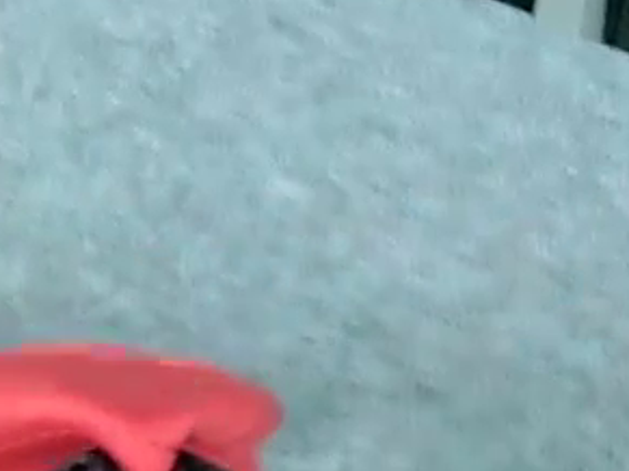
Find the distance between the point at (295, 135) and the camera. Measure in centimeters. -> 34.9 cm
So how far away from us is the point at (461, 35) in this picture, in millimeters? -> 379 mm
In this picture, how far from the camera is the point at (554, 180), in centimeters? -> 36.8 cm
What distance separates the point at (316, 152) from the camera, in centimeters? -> 34.9 cm
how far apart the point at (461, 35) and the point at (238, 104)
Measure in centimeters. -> 9.0 cm
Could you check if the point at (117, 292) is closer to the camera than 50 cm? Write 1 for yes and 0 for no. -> 1
